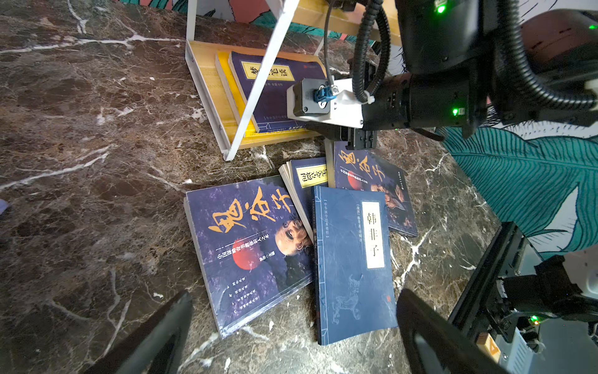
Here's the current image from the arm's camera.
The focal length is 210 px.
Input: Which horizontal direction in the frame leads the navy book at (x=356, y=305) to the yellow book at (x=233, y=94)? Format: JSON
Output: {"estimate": "left"}
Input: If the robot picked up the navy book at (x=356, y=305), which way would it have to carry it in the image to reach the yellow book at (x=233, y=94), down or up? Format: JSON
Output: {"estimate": "up"}
